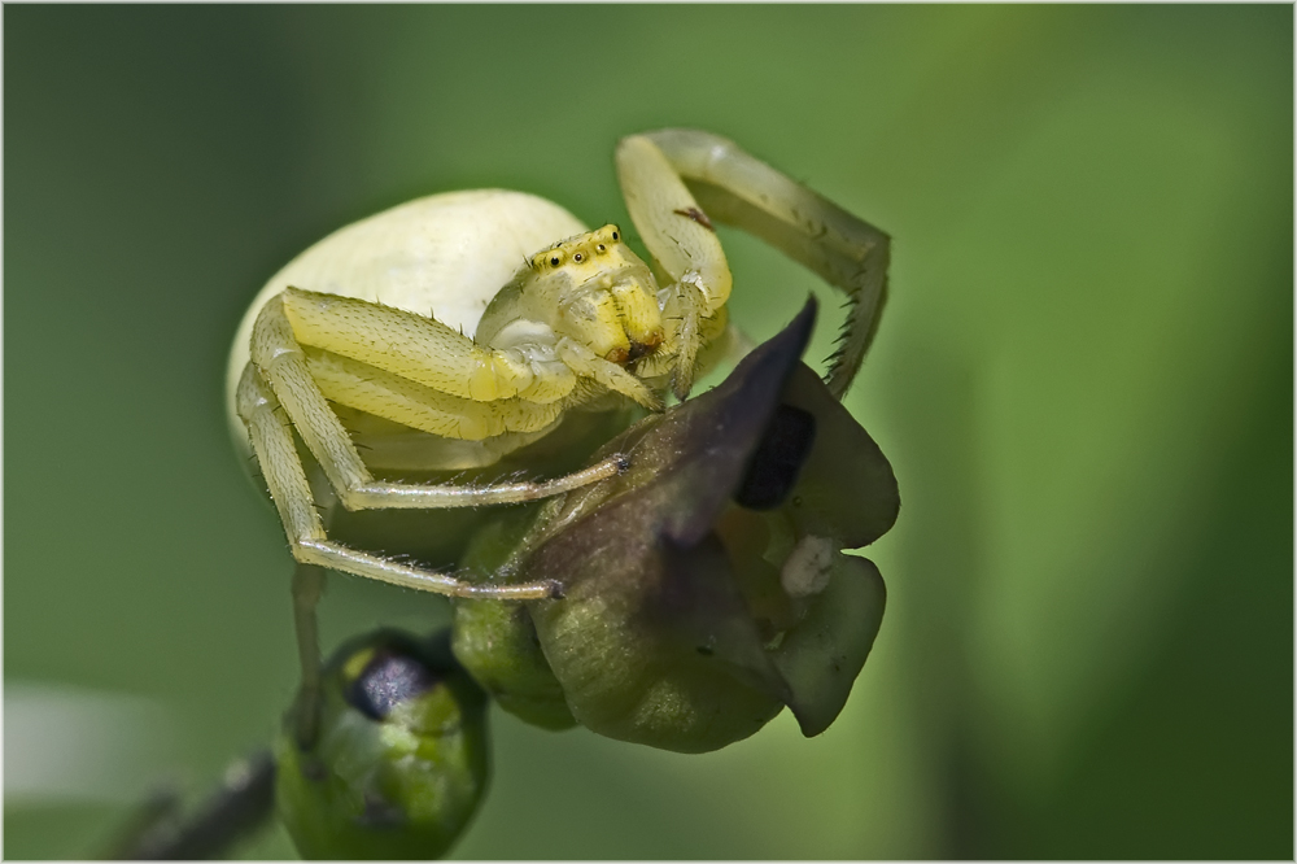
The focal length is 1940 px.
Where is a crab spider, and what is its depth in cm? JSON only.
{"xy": [507, 337], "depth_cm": 4.5}
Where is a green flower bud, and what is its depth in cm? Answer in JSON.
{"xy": [702, 567], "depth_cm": 3.3}
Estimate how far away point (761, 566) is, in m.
0.035
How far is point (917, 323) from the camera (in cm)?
4.8
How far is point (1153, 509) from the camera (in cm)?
4.4
